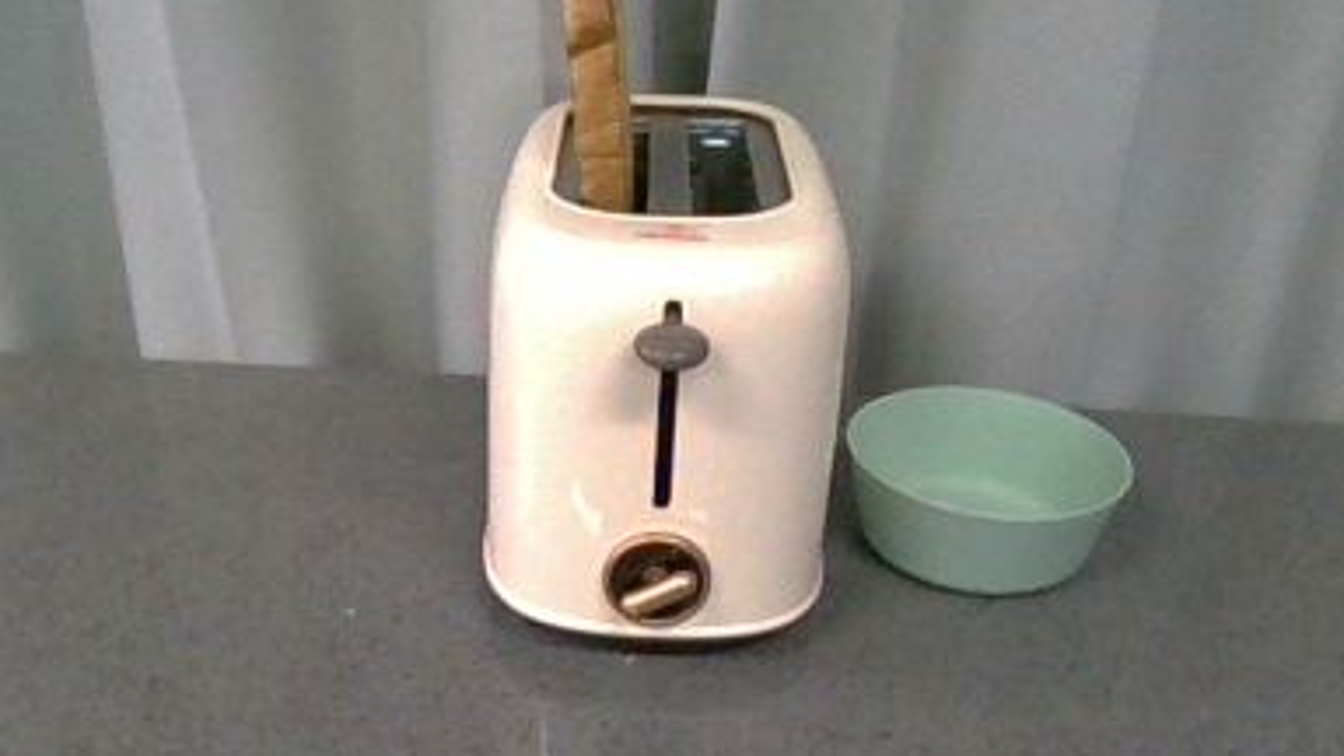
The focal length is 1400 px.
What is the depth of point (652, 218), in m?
0.485
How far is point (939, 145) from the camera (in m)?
0.677
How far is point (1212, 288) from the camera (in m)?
0.711
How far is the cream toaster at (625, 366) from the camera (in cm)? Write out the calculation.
Real span: about 12.2 cm
Opposite edges: (492, 363), (842, 372)
Span in pixels = sqrt((842 - 492)^2 + (372 - 363)^2) = 350 px
Distance = focal length * real span / span in pixels = 1400 * 12.2 / 350 = 48.8 cm
